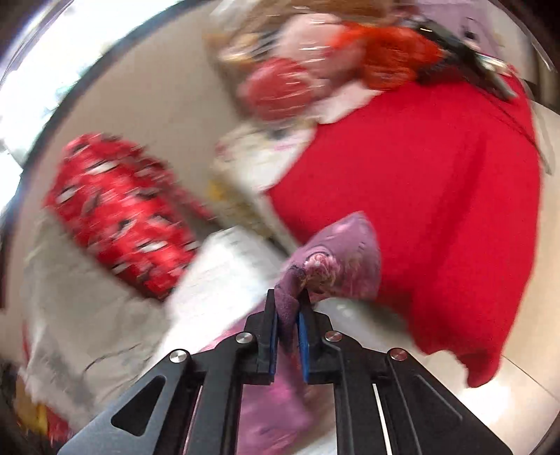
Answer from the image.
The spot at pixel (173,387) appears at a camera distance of 45 mm.
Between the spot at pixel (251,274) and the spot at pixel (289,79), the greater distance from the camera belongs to the spot at pixel (289,79).
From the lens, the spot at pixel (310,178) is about 283 mm away.
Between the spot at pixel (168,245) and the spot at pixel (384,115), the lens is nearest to the spot at pixel (384,115).
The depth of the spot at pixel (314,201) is 268 mm.
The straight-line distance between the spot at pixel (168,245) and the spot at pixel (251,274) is 207 mm.
